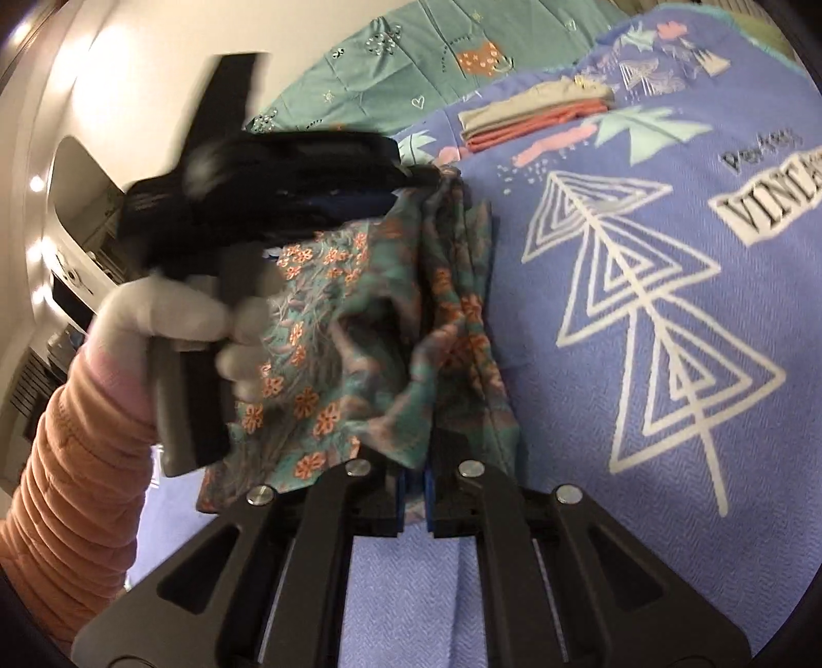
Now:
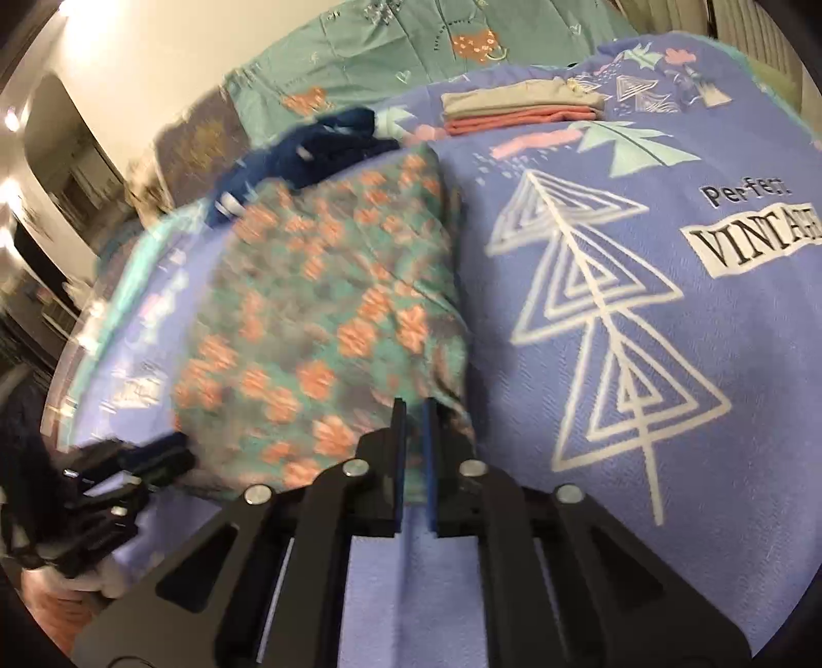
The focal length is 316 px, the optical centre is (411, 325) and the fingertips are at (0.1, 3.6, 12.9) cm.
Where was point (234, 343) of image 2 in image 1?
[278, 369]
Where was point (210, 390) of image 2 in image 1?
[256, 416]
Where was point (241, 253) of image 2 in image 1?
[283, 291]
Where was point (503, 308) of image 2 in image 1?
[545, 313]
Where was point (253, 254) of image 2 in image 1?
[294, 290]
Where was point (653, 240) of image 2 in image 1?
[682, 218]
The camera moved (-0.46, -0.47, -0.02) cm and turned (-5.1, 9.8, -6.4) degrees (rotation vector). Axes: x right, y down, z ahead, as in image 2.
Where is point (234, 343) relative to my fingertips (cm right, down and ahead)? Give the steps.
In image 1: (278, 369)
Lens distortion: too large to triangulate
Depth ≈ 17.9 cm
Right of the camera ≈ -11.3 cm
Down from the camera ≈ 1.1 cm
Offset = (right, down, depth) − fingertips = (-11.3, 1.1, 17.9) − (0.1, 3.6, 12.9) = (-11.4, -2.5, 5.0) cm
If I closed now, would that point be between the fingertips? no
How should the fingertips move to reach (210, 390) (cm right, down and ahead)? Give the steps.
In image 1: (256, 416)
Lens distortion: too large to triangulate
Depth ≈ 16.0 cm
Right of the camera ≈ -12.2 cm
Down from the camera ≈ 3.9 cm
Offset = (right, down, depth) − fingertips = (-12.2, 3.9, 16.0) − (0.1, 3.6, 12.9) = (-12.3, 0.3, 3.1) cm
If I closed now, would that point be between the fingertips? no
